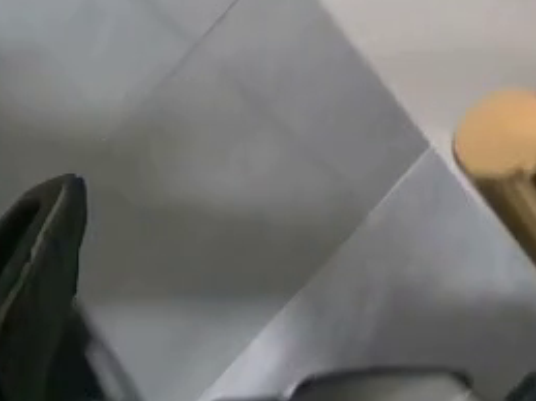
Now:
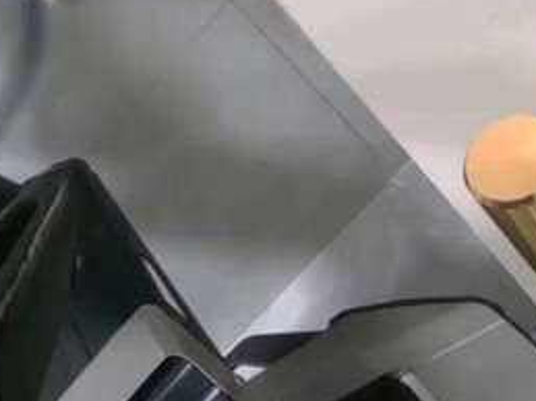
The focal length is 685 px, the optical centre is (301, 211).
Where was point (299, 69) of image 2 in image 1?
[262, 125]
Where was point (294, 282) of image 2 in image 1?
[261, 335]
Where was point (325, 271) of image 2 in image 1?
[297, 317]
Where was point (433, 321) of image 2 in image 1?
[399, 392]
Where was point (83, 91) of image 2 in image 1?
[37, 155]
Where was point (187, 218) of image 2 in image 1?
[151, 274]
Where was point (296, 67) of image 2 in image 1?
[260, 123]
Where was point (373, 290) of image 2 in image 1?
[345, 338]
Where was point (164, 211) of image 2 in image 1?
[127, 268]
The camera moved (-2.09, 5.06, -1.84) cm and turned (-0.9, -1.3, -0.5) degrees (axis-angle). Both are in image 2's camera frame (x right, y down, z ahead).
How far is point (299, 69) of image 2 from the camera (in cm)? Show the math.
Match in image 1: (262, 125)
Lens distortion: small
Corrected for the turn = (262, 125) rotated by (0.9, 1.3, 0.5) degrees = (278, 114)
Shift in y = 114 - 69 = 45 px
Pixels from centre = 114 - 211 = -97 px
Depth = (focal length * move down - pixels from centre * move ahead) / shift = (685 * 5.06 - (-97) * (-1.84)) / 45 = (3466.1 - 178.48) / 45 = 3287.62 / 45 = 73.1 cm
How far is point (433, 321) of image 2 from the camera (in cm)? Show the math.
Match in image 1: (399, 392)
Lens distortion: small
Corrected for the turn = (399, 392) rotated by (0.9, 1.3, 0.5) degrees = (413, 382)
Shift in y = 382 - 321 = 61 px
Pixels from centre = 382 - 211 = 171 px
Depth = (focal length * move down - pixels from centre * move ahead) / shift = (685 * 5.06 - 171 * (-1.84)) / 61 = (3466.1 - (-314.64)) / 61 = 3780.74 / 61 = 62.0 cm
